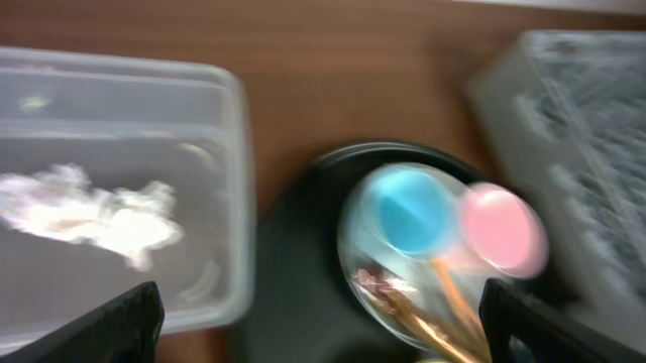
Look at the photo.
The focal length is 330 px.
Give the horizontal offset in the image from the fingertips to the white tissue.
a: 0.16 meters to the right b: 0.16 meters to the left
b: 0.16 meters to the left
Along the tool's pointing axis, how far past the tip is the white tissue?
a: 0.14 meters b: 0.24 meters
a: 0.14 meters
